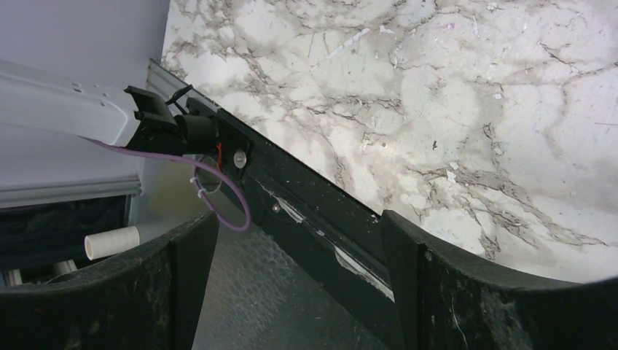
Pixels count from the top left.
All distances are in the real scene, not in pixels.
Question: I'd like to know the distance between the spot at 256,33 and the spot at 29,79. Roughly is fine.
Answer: 268 millimetres

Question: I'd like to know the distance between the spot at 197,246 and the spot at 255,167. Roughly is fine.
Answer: 357 millimetres

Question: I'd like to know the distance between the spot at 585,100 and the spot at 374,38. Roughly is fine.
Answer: 191 millimetres

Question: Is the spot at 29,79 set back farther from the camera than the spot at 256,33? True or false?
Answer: false

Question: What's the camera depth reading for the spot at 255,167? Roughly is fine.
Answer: 474 millimetres

